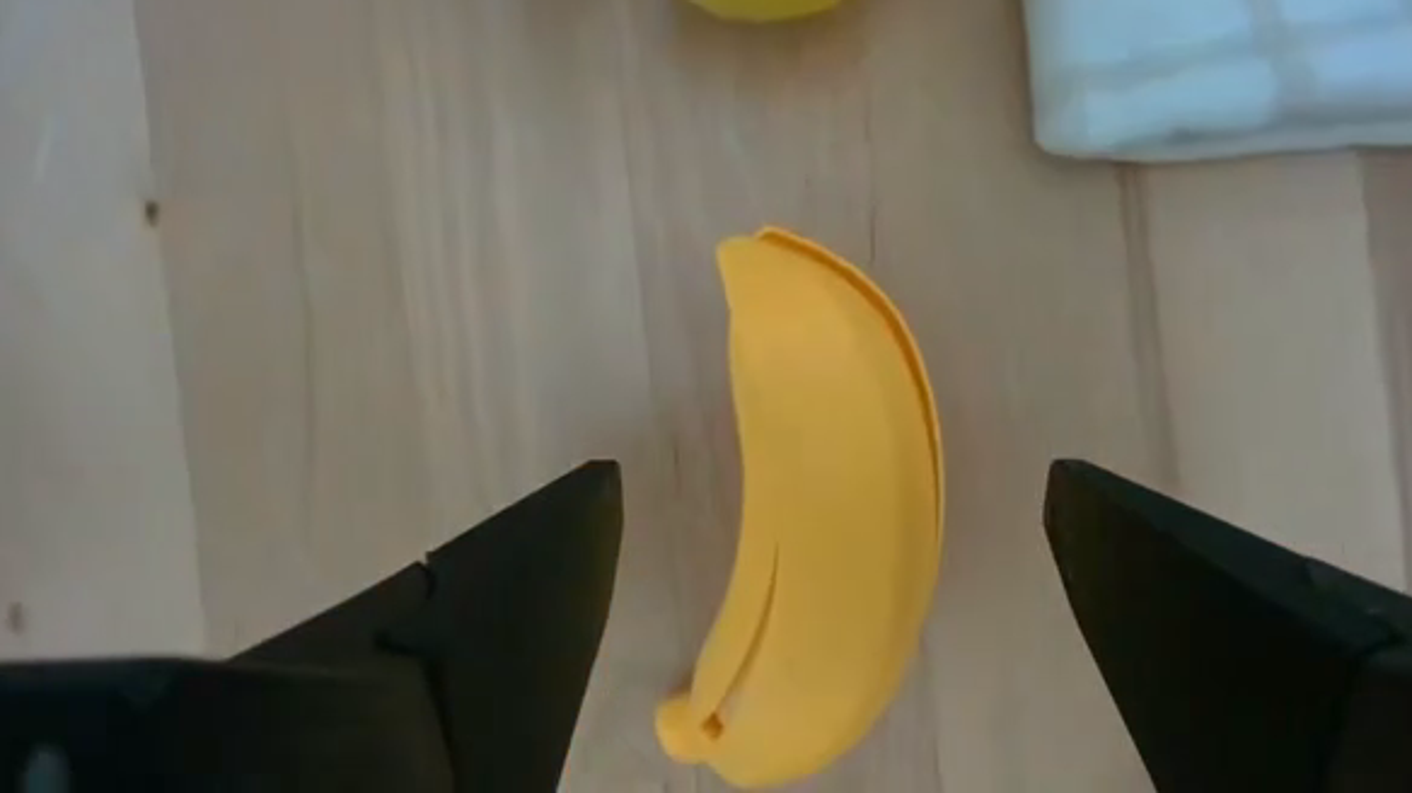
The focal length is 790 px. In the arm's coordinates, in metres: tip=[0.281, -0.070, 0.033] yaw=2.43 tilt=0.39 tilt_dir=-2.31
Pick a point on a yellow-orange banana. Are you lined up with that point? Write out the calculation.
Yellow-orange banana: pixel (825, 528)
Spot straight below the gripper: (836, 493)
Offset right in the picture ≈ -0.002 m
Offset up in the picture ≈ -0.006 m
Picture right, in the arm's axes = (cos(yaw), sin(yaw)) = (cos(2.43), sin(2.43)) = (-0.757, 0.653)
Picture up, in the arm's axes = (-sin(yaw), cos(yaw)) = (-0.653, -0.757)
Move = offset right · picture right + offset up · picture up = -0.002 · (-0.757, 0.653) + (-0.006) · (-0.653, -0.757) = (0.005, 0.003) m
New position = tip + move = (0.281, -0.070) + (0.005, 0.003) = (0.286, -0.067) m
Length of the move = √(0.005² + 0.003²) = 0.006 m
Lined up (within 0.02 m)? 0.006 < 0.02, so yes
